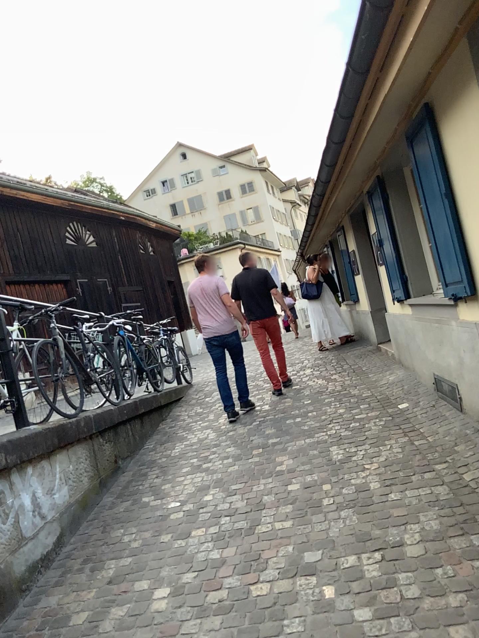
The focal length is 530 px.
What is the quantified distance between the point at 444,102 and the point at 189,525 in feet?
9.83

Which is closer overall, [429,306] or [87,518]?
[87,518]

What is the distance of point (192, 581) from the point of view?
2.80m

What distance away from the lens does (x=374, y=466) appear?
12.0ft

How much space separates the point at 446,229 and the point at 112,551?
2988 millimetres

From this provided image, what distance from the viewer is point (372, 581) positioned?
2.44 metres

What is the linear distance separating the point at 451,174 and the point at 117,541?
3.12m

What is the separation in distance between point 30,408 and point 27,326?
2.16 feet

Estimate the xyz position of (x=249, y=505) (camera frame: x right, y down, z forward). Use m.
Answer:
(0.06, 1.25, 3.52)

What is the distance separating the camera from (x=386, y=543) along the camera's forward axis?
270 cm

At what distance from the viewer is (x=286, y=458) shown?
4227 millimetres

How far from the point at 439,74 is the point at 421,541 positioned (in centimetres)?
250

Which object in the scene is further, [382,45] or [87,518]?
[87,518]

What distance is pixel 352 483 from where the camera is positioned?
348 cm

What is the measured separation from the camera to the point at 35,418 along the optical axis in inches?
150

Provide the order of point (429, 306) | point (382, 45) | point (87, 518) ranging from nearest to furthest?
point (382, 45), point (87, 518), point (429, 306)

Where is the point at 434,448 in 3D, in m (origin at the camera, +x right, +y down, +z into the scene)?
(1.36, 0.92, 3.73)

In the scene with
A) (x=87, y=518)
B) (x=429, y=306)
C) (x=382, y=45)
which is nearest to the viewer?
(x=382, y=45)

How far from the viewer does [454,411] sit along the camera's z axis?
4402mm

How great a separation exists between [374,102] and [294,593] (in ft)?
9.74

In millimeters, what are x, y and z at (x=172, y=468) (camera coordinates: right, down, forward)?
(-591, 1312, 4602)

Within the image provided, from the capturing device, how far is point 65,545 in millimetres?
3525
